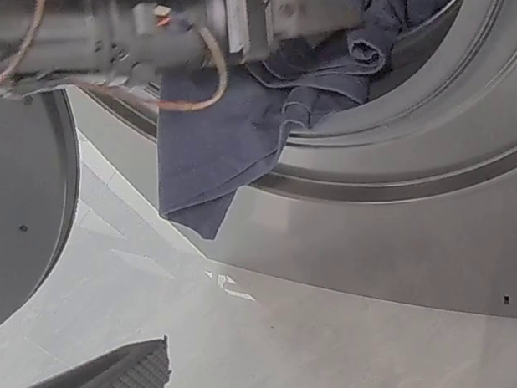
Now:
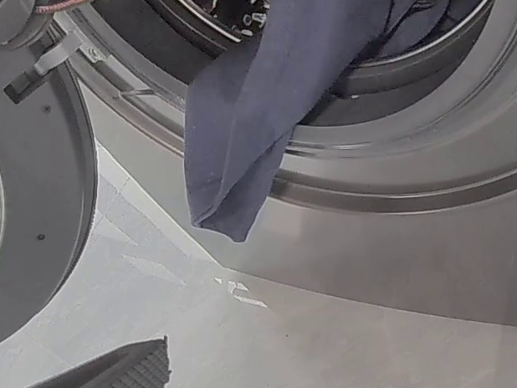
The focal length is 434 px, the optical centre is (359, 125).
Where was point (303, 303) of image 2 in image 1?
[289, 295]
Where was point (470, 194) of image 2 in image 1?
[450, 183]
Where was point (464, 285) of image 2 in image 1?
[447, 275]
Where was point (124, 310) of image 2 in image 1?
[111, 304]
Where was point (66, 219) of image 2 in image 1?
[49, 211]
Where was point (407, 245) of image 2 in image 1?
[390, 235]
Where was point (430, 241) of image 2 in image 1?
[412, 230]
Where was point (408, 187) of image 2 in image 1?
[388, 176]
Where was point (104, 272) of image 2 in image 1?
[92, 265]
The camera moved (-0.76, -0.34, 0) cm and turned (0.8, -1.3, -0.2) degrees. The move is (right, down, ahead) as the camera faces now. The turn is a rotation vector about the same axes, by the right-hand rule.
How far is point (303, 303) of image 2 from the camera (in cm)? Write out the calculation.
In image 1: (289, 295)
Lens distortion: too large to triangulate
Depth ≈ 56.4 cm
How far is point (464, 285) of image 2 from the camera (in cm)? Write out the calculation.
In image 1: (447, 275)
Lens distortion: too large to triangulate
Depth ≈ 40.2 cm
